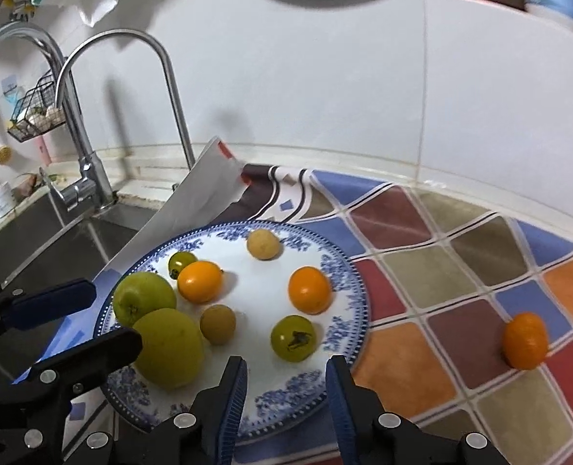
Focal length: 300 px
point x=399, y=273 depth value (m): 0.245
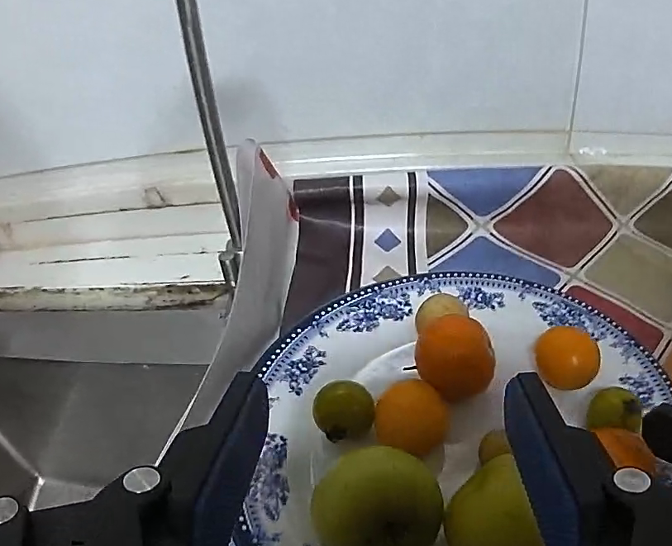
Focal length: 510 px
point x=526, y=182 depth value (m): 0.321
